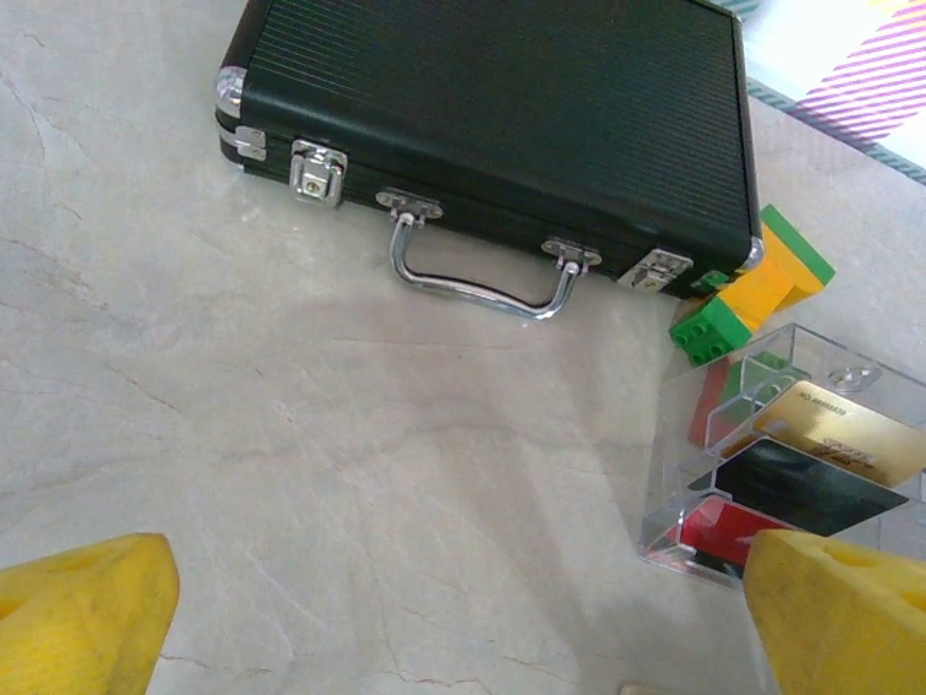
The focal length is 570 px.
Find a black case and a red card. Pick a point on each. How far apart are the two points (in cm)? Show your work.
Black case: pixel (492, 102), depth ≈ 29.0 cm
Red card: pixel (718, 527), depth ≈ 27.5 cm
Gap across the image ≈ 24.0 cm
Depth gap = 29.0 - 27.5 = 1.5 cm
Straight-line distance = sqrt(gap across the image^2 + depth gap^2) = sqrt(24.0^2 + 1.5^2) = 24.0 cm
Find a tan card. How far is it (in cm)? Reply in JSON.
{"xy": [839, 435], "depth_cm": 25.9}
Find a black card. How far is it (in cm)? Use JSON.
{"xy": [796, 484], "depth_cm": 27.1}
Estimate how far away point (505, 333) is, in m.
0.322
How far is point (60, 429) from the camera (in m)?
0.242
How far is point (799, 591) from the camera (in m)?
0.080
